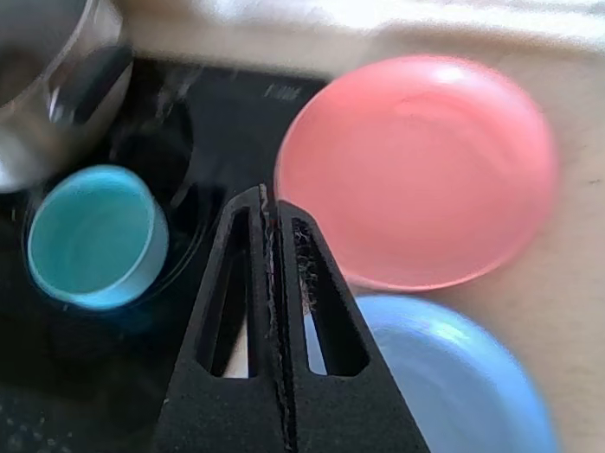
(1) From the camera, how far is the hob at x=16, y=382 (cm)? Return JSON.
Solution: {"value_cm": 44.3}
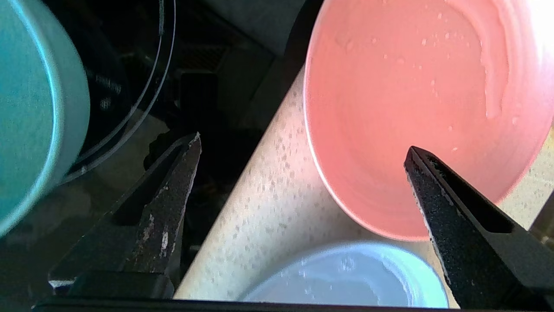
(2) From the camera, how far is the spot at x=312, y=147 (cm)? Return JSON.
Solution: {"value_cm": 16.4}
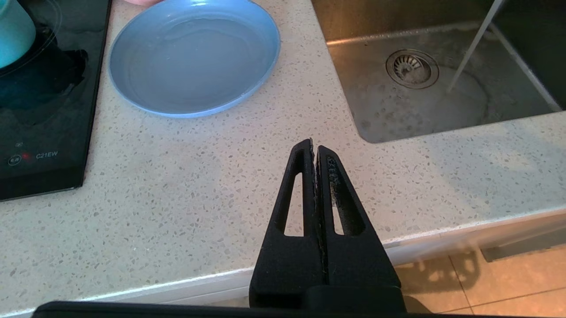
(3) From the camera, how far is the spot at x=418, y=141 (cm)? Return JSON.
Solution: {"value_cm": 29.3}
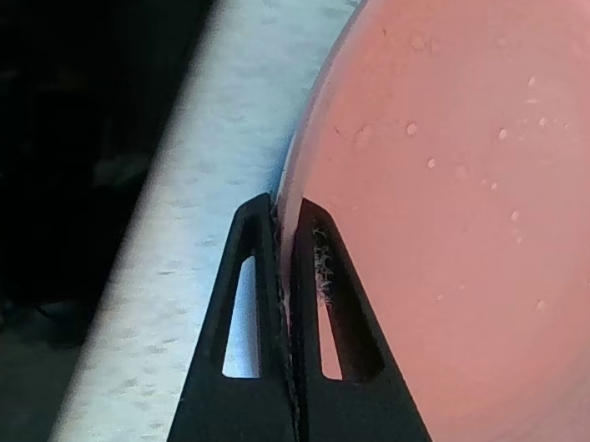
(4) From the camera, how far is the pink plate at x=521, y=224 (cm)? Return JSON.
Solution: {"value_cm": 21.0}
